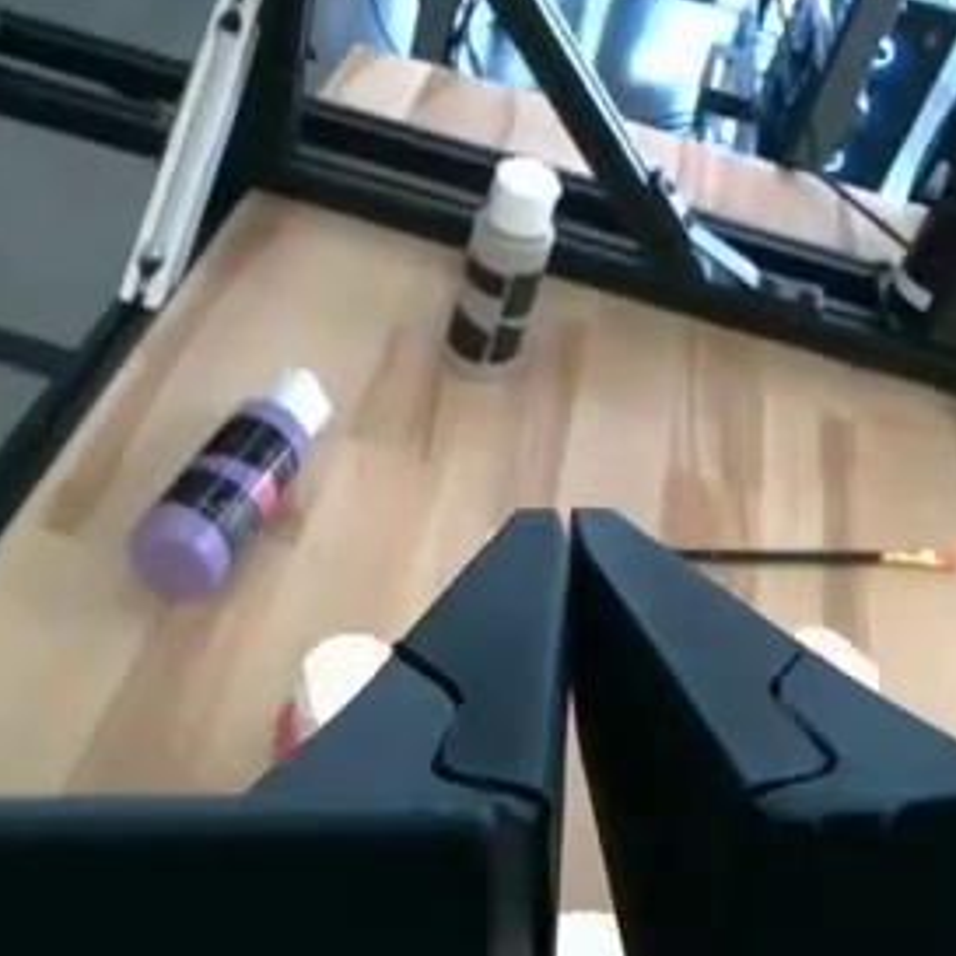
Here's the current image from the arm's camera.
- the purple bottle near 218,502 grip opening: 3 cm
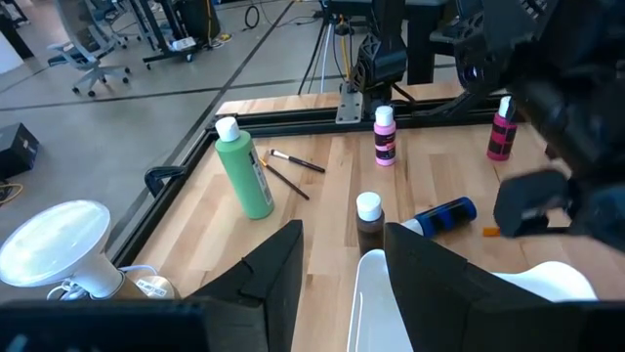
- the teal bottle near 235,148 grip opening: 5 cm
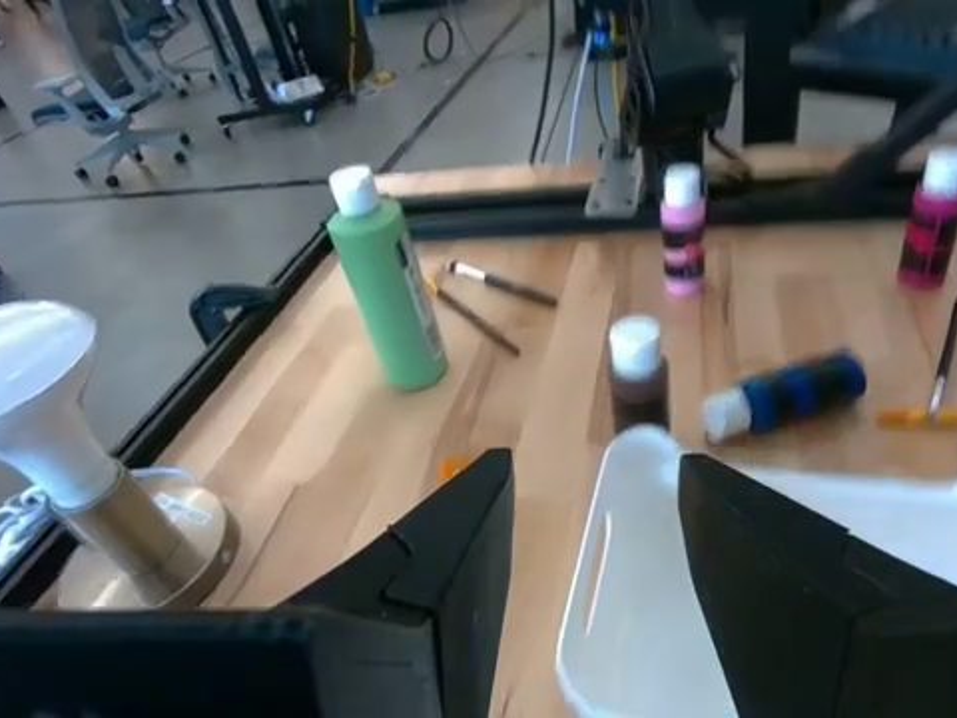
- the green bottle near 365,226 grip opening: 5 cm
